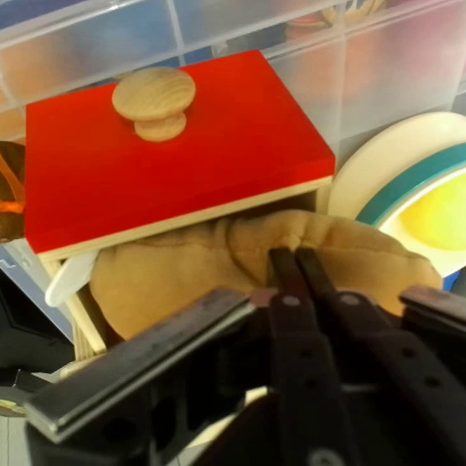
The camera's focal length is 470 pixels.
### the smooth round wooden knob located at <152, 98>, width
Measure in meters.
Around 0.030 m.

